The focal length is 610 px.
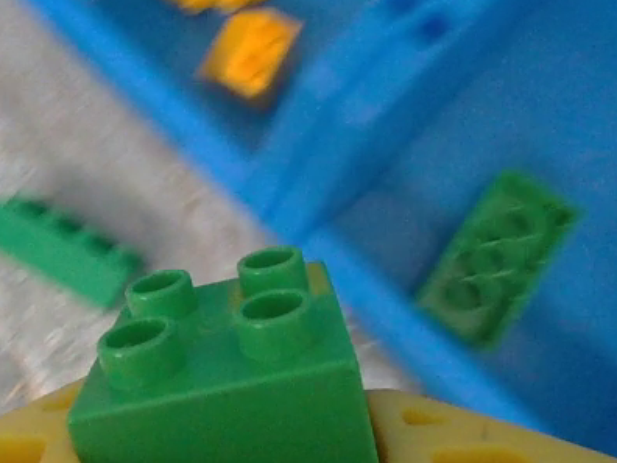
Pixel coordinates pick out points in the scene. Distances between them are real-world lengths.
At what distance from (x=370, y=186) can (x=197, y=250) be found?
0.257 ft

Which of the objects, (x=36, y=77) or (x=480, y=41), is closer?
(x=480, y=41)

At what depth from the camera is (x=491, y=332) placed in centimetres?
23.3

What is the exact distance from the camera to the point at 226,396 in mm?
63

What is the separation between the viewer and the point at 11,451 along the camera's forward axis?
69 millimetres

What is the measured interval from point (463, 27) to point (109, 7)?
0.181 meters

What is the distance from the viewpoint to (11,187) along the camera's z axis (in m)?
0.264

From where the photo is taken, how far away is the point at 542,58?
26.4 cm

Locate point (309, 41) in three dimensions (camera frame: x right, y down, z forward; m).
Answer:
(0.000, -0.085, 0.266)

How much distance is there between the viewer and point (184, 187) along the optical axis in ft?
0.864

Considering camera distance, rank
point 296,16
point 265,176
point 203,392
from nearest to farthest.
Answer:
point 203,392 < point 265,176 < point 296,16

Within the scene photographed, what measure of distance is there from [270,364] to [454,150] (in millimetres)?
211

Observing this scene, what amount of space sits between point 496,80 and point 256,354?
0.228m

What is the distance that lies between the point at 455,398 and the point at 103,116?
0.187 meters

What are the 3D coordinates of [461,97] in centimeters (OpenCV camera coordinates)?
(6.5, -5.8, 26.3)

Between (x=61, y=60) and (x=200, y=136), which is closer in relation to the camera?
(x=200, y=136)

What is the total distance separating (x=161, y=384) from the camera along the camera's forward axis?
66 mm

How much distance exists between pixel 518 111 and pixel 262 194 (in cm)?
12.9

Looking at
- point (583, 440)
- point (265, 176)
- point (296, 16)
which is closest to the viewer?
point (265, 176)

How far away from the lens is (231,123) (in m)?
0.261

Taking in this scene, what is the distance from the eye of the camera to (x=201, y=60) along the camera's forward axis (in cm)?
26.6

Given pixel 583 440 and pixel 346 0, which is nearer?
pixel 583 440

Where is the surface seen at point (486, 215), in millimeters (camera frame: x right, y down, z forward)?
(68, -6, 240)
